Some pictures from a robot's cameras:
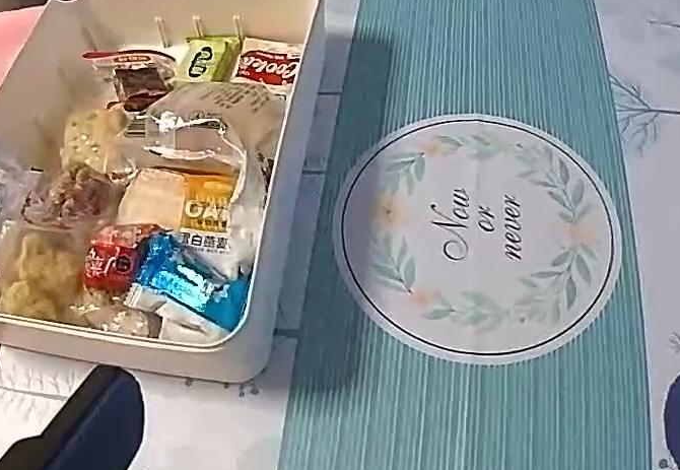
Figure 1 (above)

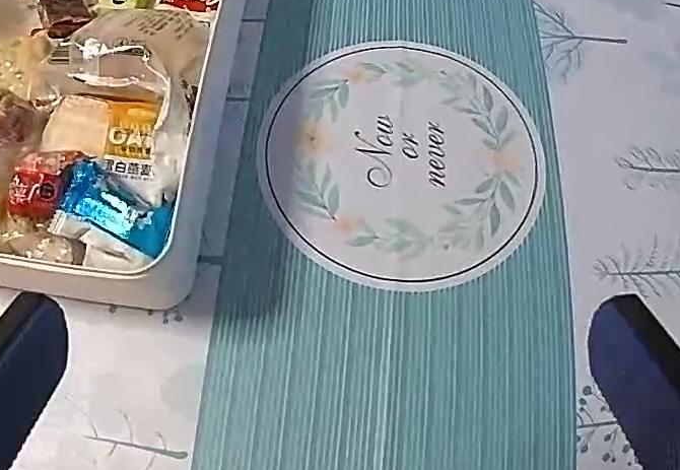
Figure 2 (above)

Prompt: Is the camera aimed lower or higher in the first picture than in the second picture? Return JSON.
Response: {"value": "higher"}

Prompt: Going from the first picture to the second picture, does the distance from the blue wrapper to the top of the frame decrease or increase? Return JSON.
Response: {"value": "decrease"}

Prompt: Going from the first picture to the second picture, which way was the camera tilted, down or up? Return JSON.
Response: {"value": "down"}

